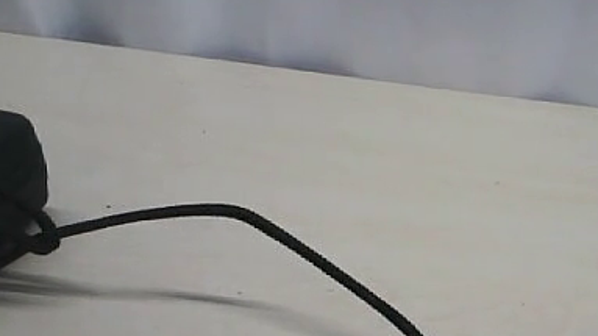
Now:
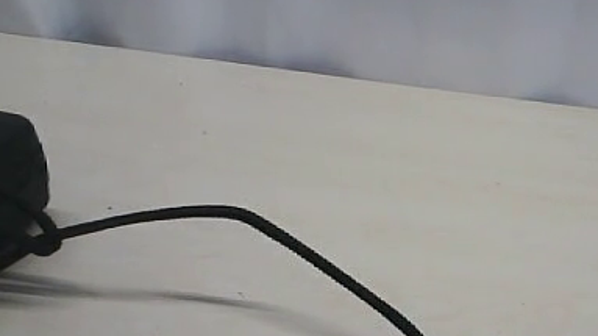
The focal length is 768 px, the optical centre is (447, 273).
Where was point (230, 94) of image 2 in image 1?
[229, 93]
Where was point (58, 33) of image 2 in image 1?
[58, 32]
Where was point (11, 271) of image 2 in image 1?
[10, 270]
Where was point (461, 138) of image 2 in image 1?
[461, 137]
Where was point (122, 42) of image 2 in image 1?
[122, 41]
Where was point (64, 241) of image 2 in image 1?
[63, 240]
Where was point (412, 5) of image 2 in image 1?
[412, 4]
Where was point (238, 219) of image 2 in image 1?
[237, 218]
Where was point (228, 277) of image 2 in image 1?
[227, 276]
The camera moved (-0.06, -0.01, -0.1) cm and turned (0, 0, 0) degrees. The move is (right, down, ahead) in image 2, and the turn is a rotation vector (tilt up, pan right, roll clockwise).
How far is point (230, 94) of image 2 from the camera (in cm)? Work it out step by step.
Same point in image 1: (229, 93)
Lens distortion: small
Without the rotation = (229, 93) rotated by (0, 0, 0) degrees = (229, 93)
Shift in x = 229 - 230 = -1 px, too small to triangulate
Depth by eye ≈ 64.1 cm
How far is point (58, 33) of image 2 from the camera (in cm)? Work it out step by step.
Same point in image 1: (58, 32)
Lens distortion: small
Without the rotation = (58, 32) rotated by (0, 0, 0) degrees = (58, 32)
Shift in y = 32 - 33 = -1 px, too small to triangulate
Depth by eye ≈ 69.7 cm
